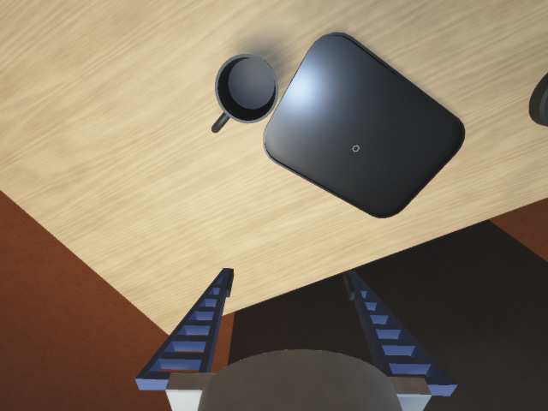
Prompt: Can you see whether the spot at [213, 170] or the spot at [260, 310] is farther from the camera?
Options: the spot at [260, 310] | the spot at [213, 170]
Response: the spot at [260, 310]

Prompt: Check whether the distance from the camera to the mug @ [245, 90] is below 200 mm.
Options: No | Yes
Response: No

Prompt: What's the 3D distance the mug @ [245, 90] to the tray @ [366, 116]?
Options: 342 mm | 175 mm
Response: 175 mm

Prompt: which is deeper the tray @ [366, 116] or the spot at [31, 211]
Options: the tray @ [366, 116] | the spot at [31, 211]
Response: the spot at [31, 211]

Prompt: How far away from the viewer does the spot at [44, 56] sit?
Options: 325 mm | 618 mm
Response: 325 mm

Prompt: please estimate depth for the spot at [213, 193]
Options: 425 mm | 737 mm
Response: 425 mm

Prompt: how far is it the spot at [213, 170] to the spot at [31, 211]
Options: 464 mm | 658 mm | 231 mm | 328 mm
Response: 328 mm

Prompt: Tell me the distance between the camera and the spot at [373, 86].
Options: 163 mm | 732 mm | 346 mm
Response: 346 mm

